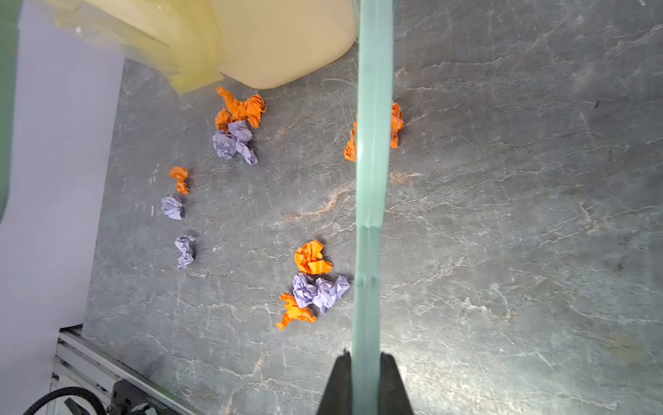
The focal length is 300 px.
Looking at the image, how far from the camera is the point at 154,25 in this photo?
9.57 inches

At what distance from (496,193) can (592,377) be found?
0.141 meters

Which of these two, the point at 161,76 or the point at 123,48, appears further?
the point at 161,76

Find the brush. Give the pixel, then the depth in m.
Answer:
(374, 133), 0.083 m

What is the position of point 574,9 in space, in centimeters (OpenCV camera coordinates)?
(19.8, -15.1, 21.8)

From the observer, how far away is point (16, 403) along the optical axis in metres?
0.599

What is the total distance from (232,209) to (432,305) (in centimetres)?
27.9

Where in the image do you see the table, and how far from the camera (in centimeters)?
[574,223], 20.6 centimeters

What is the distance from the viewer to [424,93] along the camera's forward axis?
0.279 meters

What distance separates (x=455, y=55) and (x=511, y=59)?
0.162ft

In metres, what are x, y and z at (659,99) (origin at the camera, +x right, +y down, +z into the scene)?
(0.234, -0.072, 0.185)

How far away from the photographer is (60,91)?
1.875ft

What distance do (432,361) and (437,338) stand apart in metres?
0.020

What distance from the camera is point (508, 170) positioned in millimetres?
234

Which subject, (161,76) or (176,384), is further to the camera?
(161,76)

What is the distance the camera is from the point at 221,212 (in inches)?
16.51

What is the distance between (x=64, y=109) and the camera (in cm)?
57.7

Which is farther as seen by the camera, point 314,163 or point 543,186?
point 314,163

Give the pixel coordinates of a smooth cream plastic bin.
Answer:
[292,19]

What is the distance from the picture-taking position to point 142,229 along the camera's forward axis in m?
0.518
